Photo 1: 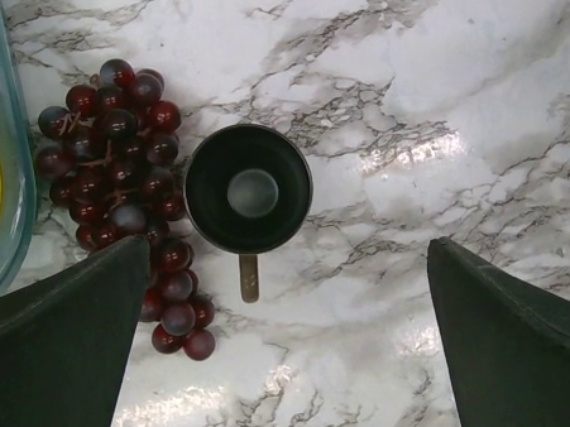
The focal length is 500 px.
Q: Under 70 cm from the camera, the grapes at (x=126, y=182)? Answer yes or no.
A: yes
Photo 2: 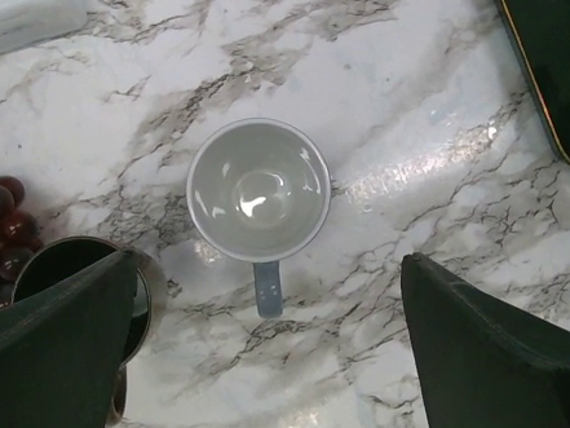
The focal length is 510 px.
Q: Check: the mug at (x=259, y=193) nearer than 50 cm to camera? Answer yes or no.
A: yes
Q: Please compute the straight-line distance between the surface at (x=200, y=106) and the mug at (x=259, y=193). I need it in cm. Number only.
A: 6.9
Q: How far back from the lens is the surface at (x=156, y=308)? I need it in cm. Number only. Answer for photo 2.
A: 32.4
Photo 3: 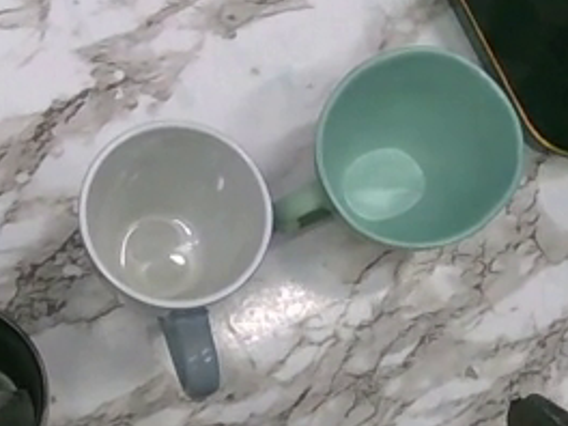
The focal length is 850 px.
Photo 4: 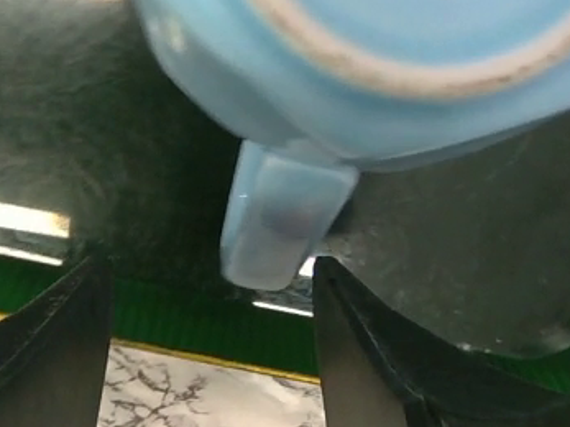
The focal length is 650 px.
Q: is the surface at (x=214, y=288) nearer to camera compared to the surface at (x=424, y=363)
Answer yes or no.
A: no
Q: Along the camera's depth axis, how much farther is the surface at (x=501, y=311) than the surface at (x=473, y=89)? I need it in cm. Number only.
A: 13.4
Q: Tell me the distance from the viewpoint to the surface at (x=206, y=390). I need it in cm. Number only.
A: 20.9
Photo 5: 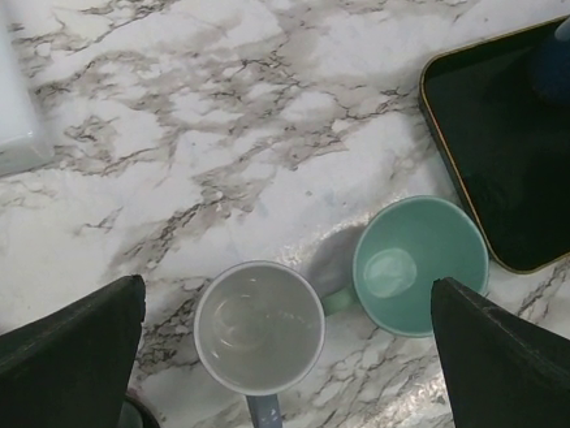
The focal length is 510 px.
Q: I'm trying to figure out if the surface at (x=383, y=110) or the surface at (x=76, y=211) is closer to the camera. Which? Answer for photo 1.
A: surface at (x=76, y=211)
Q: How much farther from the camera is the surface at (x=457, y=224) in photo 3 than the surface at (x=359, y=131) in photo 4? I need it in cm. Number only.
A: 28.6
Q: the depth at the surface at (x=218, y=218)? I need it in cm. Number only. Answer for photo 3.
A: 34.3
